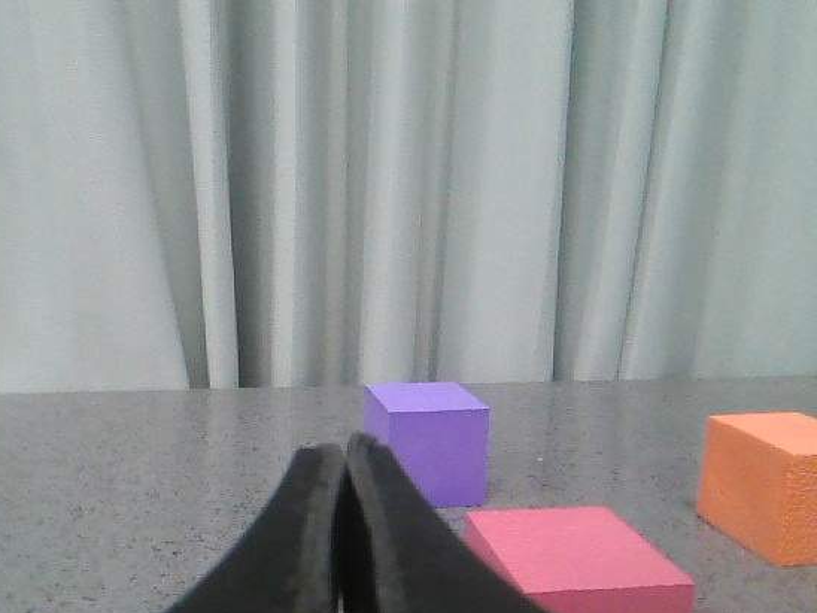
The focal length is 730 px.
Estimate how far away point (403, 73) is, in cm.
64.9
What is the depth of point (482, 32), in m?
0.66
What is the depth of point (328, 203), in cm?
69.3
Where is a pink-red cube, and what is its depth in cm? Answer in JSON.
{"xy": [586, 579], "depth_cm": 24.3}
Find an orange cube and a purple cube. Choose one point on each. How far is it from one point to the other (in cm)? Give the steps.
Orange cube: at (765, 485), depth ≈ 37.8 cm
Purple cube: at (430, 440), depth ≈ 42.0 cm
Gap in the image plane ≈ 16.7 cm
Depth gap = 42.0 - 37.8 = 4.2 cm
Straight-line distance = √(gap in the image plane² + depth gap²) = √(16.7² + 4.2²) = 17.2 cm
